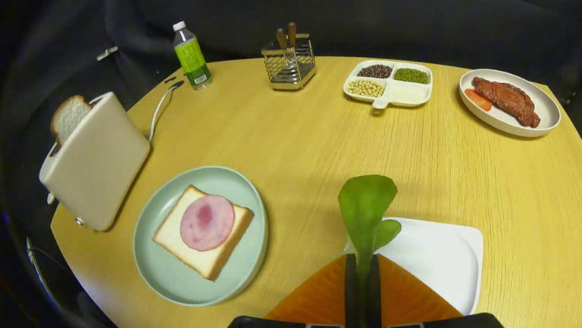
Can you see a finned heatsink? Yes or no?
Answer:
no
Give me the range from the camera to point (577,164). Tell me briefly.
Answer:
About 19.3 centimeters.
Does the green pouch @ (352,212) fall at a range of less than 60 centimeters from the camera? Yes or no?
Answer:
This image doesn't seem to have a green pouch in it.
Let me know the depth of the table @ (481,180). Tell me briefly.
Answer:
Approximately 24.8 centimeters.
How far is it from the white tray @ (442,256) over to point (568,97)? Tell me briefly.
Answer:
My estimate is 75.6 centimeters.
